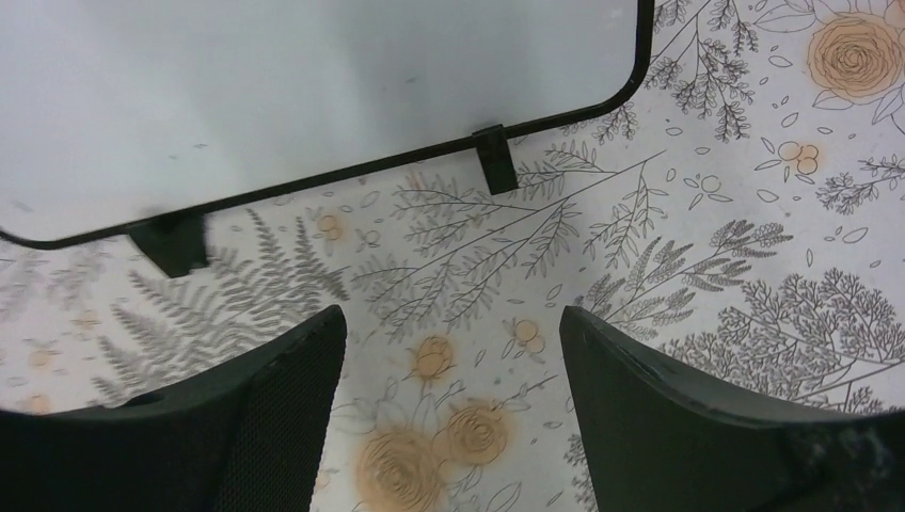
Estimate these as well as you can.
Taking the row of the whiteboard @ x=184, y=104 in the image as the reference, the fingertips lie below it.
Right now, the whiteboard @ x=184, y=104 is 5.1 in from the gripper tips.
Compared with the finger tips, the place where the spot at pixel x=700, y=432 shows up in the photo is lower.
